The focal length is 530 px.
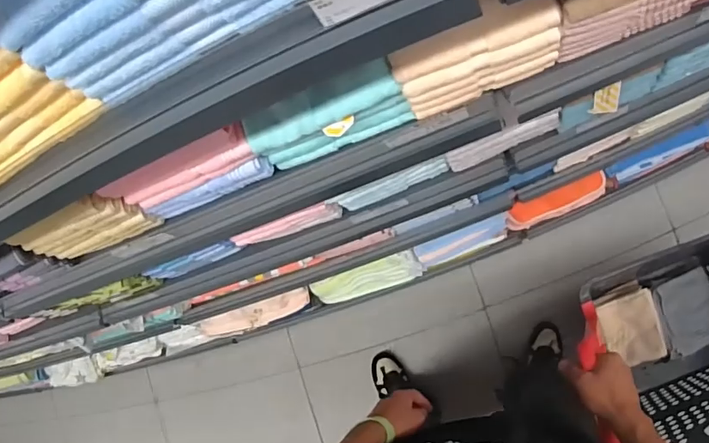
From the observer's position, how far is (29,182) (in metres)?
0.437

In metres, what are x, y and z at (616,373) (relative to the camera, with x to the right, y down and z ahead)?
(0.321, 0.197, 0.581)

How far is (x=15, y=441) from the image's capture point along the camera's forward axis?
1.853m

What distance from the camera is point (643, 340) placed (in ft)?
3.559

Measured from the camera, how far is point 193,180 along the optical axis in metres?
0.600

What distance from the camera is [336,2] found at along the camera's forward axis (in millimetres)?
333

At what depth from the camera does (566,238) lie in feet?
4.556

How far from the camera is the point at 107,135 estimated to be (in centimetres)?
41.2

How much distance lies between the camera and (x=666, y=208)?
130.0 centimetres

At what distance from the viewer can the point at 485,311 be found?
4.686 ft

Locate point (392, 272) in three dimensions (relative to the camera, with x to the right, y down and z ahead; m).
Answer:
(0.093, 0.128, 1.311)
